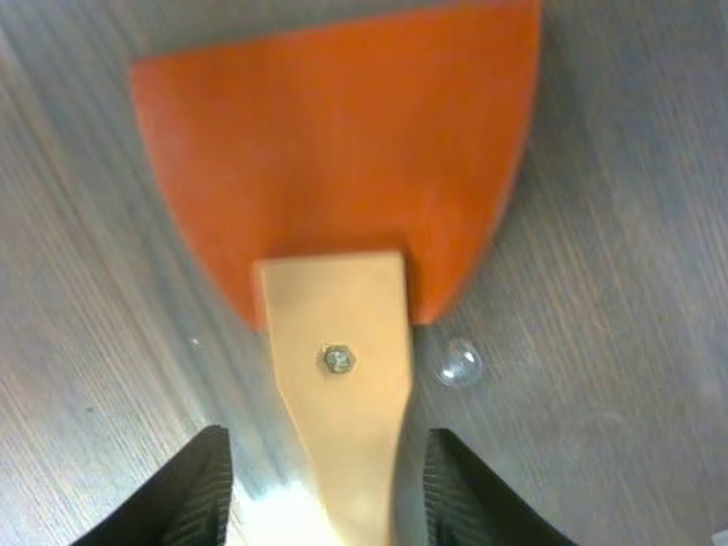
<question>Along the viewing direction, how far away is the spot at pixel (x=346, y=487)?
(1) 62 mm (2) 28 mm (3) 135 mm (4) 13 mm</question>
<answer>3</answer>
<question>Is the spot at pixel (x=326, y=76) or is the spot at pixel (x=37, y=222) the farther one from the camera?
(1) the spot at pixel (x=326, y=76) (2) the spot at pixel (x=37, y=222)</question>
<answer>2</answer>
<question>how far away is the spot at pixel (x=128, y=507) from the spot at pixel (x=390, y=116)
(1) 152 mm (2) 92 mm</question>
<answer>2</answer>
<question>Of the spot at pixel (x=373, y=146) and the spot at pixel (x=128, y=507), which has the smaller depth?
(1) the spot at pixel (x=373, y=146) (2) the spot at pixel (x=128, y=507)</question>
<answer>2</answer>
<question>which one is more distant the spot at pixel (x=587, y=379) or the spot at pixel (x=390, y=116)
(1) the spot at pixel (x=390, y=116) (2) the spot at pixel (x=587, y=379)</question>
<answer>2</answer>
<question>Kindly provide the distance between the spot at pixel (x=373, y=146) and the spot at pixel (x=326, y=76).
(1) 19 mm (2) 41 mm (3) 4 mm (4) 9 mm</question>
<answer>1</answer>
